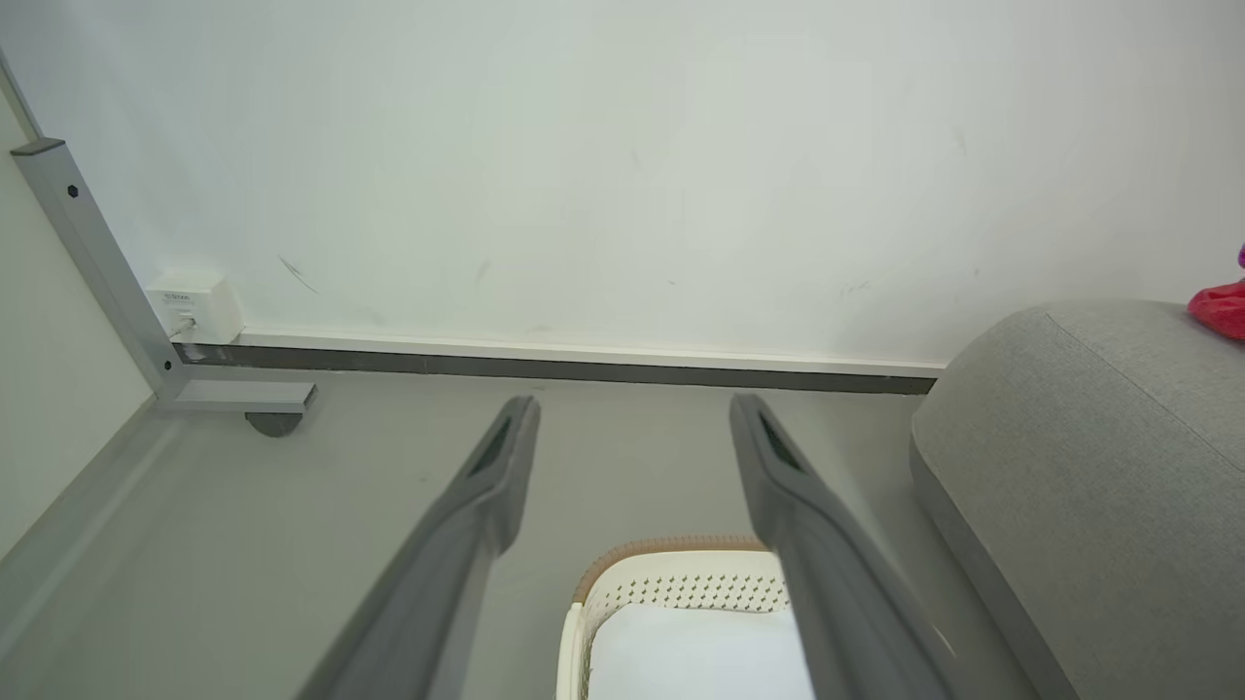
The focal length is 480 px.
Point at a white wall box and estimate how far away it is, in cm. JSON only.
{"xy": [194, 309], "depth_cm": 65.8}
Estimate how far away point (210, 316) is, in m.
0.67
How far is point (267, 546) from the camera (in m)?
0.55
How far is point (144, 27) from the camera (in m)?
0.49
